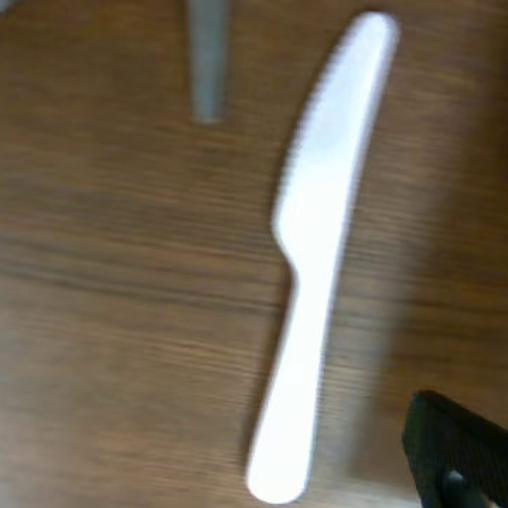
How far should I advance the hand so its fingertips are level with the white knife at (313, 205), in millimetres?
74

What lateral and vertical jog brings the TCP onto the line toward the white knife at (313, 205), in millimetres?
right by 41, up by 20

